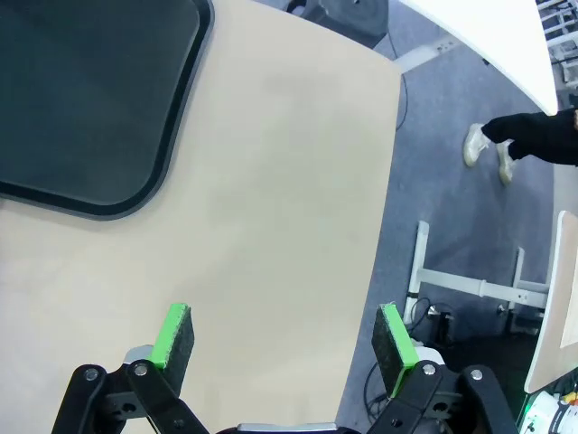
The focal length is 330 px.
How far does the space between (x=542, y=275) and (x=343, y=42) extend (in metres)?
2.41

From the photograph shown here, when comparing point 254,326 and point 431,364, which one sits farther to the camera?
point 254,326

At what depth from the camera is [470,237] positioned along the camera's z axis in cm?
153.4

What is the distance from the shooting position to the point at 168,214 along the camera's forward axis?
11.49 inches

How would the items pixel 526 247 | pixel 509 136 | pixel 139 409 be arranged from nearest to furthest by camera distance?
pixel 139 409 < pixel 509 136 < pixel 526 247

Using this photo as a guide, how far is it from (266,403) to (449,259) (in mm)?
1417

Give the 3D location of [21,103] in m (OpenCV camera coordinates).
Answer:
(-0.268, -0.120, 0.230)

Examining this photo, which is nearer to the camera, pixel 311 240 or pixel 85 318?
pixel 85 318

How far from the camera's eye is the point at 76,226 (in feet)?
0.85

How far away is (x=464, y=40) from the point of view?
44.8 centimetres

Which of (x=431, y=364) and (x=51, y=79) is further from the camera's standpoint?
(x=51, y=79)

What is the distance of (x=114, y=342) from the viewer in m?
0.27

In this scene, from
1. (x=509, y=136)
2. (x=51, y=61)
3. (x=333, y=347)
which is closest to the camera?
(x=51, y=61)

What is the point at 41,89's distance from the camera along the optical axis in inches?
9.34

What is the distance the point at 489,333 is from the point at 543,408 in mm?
960

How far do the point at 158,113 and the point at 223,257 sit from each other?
0.15 meters

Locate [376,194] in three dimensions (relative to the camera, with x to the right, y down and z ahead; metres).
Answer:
(0.101, -0.033, 0.371)

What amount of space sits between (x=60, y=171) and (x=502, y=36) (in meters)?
0.77

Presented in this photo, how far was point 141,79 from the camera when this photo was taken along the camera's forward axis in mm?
275

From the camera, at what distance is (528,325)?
1.70m

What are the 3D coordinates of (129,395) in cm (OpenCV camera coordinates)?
(-5.0, 5.4, 8.4)

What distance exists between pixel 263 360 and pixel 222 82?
29.2cm

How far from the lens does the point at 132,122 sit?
0.27 meters
